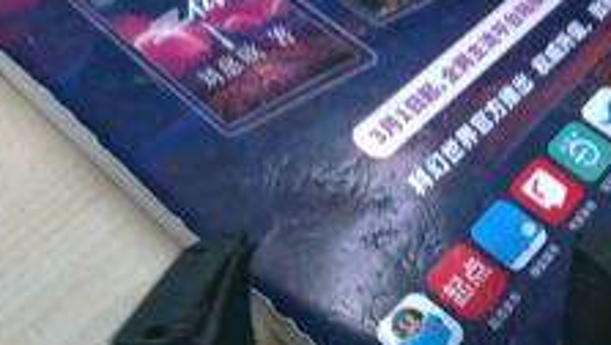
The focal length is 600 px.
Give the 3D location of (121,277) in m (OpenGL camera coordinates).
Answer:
(-0.038, -0.022, -0.126)

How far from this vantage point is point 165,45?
0.13 m

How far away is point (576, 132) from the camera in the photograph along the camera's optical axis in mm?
133

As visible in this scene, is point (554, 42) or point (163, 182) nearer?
point (163, 182)

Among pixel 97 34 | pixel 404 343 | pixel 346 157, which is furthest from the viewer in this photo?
pixel 97 34

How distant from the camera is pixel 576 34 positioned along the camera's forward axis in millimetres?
151

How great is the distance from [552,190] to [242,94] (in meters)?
0.07

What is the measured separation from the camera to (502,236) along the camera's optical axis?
10.3cm

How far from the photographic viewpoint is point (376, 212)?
0.10m

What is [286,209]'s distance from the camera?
0.11 m

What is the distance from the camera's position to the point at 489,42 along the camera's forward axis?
147 millimetres

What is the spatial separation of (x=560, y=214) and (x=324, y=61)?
0.06 meters

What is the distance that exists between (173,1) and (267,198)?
6.2cm

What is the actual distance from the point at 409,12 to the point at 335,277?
0.08 meters

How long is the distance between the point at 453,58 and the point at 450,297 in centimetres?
6.3

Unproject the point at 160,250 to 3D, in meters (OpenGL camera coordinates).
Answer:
(-0.031, -0.017, -0.129)

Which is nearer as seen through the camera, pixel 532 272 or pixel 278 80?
pixel 532 272

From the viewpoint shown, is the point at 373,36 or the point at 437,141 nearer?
the point at 437,141

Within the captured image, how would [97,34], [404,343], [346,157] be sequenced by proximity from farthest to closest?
[97,34] > [346,157] > [404,343]

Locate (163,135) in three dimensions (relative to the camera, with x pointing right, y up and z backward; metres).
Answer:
(-0.026, 0.007, -0.116)

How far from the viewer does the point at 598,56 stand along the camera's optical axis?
0.482 ft

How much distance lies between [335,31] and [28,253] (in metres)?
0.08

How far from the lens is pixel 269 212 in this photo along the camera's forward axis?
0.347ft
